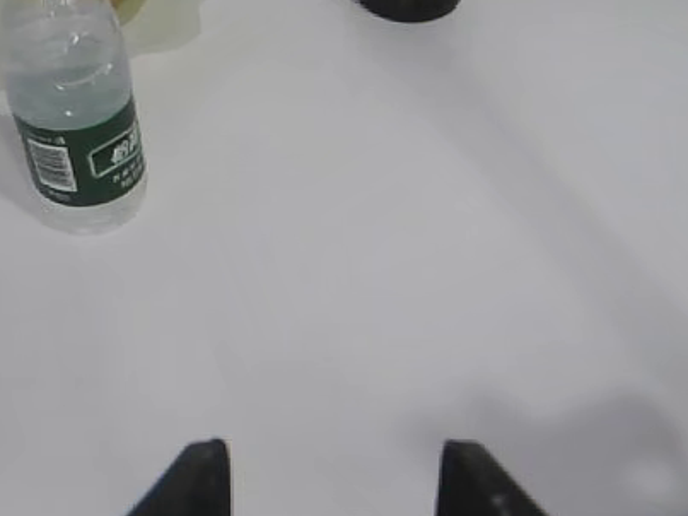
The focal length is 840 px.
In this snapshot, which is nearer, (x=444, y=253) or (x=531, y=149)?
(x=444, y=253)

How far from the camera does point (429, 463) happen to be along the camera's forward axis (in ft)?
1.240

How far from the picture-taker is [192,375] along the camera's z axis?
0.398 meters

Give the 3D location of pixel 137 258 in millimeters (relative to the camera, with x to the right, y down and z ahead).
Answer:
(-109, 0, 441)

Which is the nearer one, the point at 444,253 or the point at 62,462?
the point at 62,462

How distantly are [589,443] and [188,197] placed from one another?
0.812ft

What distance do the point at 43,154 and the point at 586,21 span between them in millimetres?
391

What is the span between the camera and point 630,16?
61.1 cm

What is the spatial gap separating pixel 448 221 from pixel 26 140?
226 millimetres

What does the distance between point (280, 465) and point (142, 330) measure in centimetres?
10.0

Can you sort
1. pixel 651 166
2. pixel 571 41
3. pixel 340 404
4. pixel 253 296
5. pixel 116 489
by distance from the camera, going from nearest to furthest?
pixel 116 489 < pixel 340 404 < pixel 253 296 < pixel 651 166 < pixel 571 41

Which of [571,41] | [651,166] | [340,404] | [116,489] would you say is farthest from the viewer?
[571,41]

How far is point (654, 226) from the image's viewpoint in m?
0.482

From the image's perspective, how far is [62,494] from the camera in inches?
14.02

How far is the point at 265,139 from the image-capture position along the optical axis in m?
0.507

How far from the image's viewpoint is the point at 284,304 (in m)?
0.428

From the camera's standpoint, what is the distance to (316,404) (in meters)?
0.393

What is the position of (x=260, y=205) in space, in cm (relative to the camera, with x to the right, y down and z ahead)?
(-4.7, -2.9, 47.2)

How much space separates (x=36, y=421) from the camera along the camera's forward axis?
0.377 m

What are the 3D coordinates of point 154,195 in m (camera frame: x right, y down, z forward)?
(-0.107, -0.035, 0.471)

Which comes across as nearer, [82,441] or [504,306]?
[82,441]

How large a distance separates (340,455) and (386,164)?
191 mm

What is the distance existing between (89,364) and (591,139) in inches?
12.85
